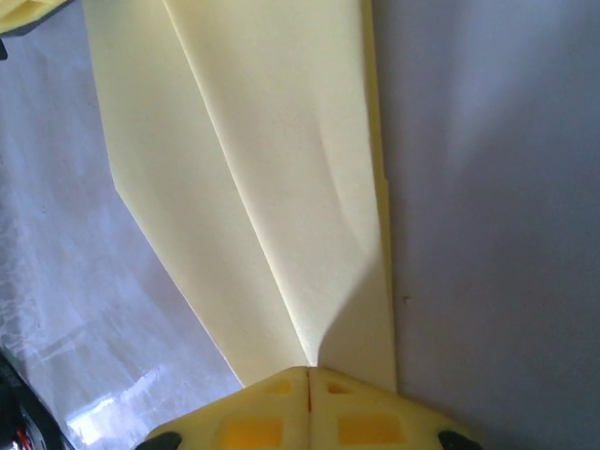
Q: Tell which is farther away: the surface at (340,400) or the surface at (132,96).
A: The surface at (132,96), it's more distant.
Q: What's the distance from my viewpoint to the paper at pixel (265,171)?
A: The paper at pixel (265,171) sits about 8.7 centimetres away.
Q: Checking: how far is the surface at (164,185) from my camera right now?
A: Approximately 11.7 centimetres.
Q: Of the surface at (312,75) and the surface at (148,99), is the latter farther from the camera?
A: Yep
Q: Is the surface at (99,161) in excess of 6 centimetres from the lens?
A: Yep
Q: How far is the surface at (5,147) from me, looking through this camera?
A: Roughly 21.4 centimetres from the viewpoint.
